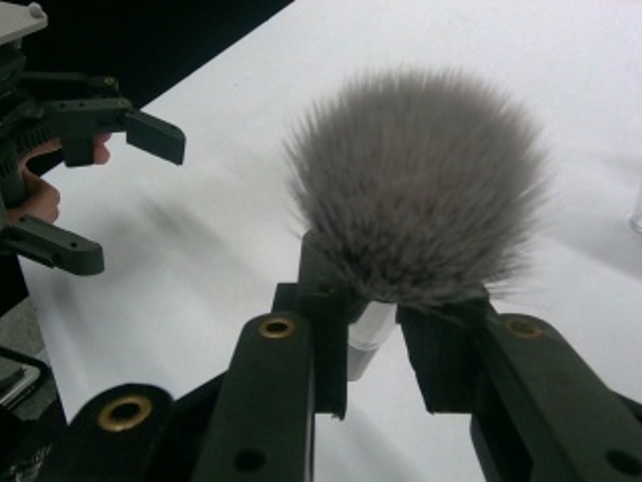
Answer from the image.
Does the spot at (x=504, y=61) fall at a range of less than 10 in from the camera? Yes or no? No
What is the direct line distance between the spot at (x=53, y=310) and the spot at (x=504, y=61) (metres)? Looks like 0.402 m.
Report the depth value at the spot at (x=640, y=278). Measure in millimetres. The camera is 204 mm from the spot at (x=640, y=278).
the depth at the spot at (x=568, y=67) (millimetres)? Estimated at 310 mm.
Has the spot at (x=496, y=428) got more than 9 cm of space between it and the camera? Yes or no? No
